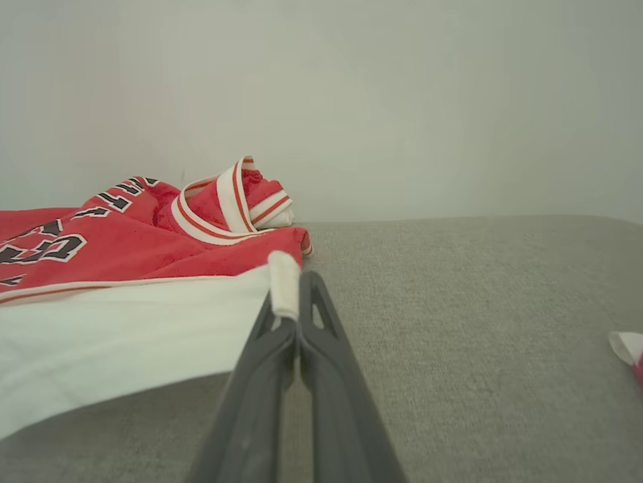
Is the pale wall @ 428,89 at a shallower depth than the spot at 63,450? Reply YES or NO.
NO
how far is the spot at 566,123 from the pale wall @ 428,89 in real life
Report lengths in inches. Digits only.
6.6
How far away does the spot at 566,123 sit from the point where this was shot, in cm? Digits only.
43.4
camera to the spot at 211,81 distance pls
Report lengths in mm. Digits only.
426
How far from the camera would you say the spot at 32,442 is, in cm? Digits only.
12.0
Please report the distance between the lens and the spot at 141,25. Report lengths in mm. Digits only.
404
